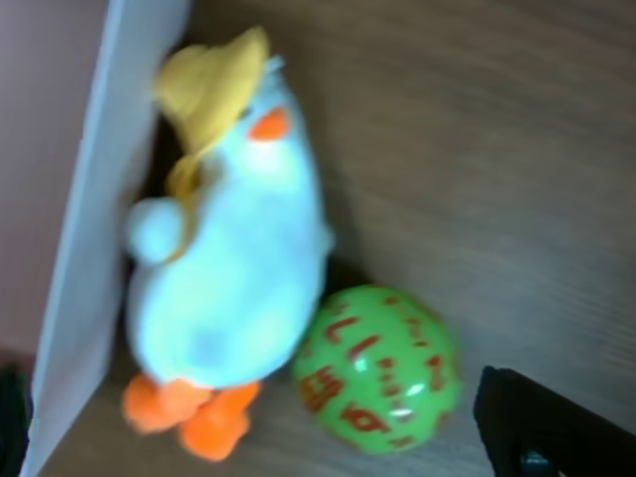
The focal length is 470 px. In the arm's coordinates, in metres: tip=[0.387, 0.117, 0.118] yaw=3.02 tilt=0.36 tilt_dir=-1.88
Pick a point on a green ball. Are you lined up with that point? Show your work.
Green ball: pixel (376, 368)
Spot straight below the gripper: (250, 297)
Error right in the image: about 0.043 m
Error up in the image: about -0.024 m
Image right, in the arm's axes = (cos(yaw), sin(yaw)) = (cos(3.02), sin(3.02)) = (-0.993, 0.121)
Image up, in the arm's axes = (-sin(yaw), cos(yaw)) = (-0.121, -0.993)
Move = error right * image right + error up * image up = 0.043 * (-0.993, 0.121) + (-0.024) * (-0.121, -0.993) = (-0.040, 0.029) m
Target = tip + move = (0.387, 0.117) + (-0.040, 0.029) = (0.347, 0.146) m
Length of the move = sqrt((-0.040)^2 + 0.029^2) = 0.049 m
Lined up (within 0.02 m)? 0.049 >= 0.02, so no
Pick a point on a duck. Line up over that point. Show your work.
Duck: pixel (226, 258)
Spot straight below the gripper: (250, 297)
Error right in the image: about -0.009 m
Error up in the image: about 0.014 m
Image right, in the arm's axes = (cos(yaw), sin(yaw)) = (cos(3.02), sin(3.02)) = (-0.993, 0.121)
Image up, in the arm's axes = (-sin(yaw), cos(yaw)) = (-0.121, -0.993)
Move = error right * image right + error up * image up = -0.009 * (-0.993, 0.121) + 0.014 * (-0.121, -0.993) = (0.007, -0.015) m
Target = tip + move = (0.387, 0.117) + (0.007, -0.015) = (0.394, 0.102) m
Length of the move = sqrt(0.007^2 + (-0.015)^2) = 0.017 m
Lined up before moving (within 0.02 m)? 0.017 < 0.02, so yes
